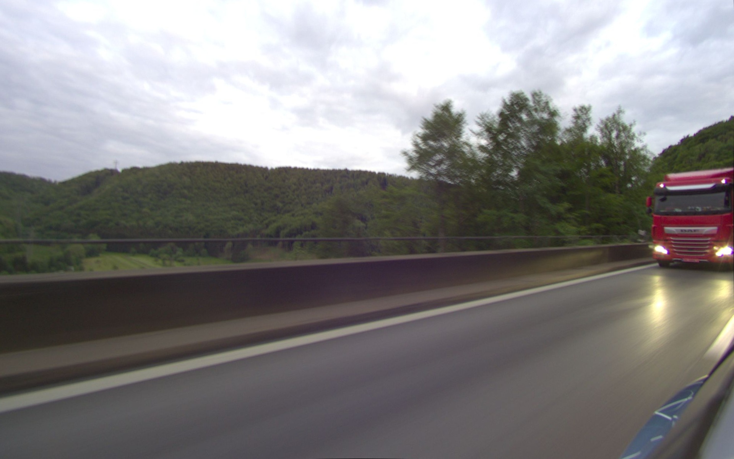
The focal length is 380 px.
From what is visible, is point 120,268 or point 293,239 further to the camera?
point 293,239

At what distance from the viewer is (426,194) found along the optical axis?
46.3 m

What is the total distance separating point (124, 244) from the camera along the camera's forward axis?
474 centimetres

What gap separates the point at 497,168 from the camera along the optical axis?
46.6m

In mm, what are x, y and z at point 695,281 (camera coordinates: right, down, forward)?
(9607, 1566, 10928)

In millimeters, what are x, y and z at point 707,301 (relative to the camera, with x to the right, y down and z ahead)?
(7127, 1511, 7846)

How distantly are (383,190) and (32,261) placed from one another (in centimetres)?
5302

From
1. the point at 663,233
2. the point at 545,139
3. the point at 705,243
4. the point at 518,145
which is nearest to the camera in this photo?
the point at 705,243

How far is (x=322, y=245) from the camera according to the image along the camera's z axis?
5976 centimetres

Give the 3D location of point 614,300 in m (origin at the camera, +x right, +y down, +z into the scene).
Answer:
(5.26, 1.51, 7.92)

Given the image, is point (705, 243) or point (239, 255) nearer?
point (239, 255)

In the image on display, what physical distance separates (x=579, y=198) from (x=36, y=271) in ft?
183

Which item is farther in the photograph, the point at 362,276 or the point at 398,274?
the point at 398,274

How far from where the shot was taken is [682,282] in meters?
10.5

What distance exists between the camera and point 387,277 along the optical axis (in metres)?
7.32

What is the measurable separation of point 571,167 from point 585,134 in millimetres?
4447

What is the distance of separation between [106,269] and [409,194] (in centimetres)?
4828

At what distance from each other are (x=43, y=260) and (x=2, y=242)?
42 centimetres

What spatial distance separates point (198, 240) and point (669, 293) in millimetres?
10096

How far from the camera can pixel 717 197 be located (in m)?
15.6

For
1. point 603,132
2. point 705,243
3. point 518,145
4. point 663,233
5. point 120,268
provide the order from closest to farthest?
1. point 120,268
2. point 705,243
3. point 663,233
4. point 518,145
5. point 603,132

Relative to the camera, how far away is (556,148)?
2052 inches

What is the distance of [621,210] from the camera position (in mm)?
52082
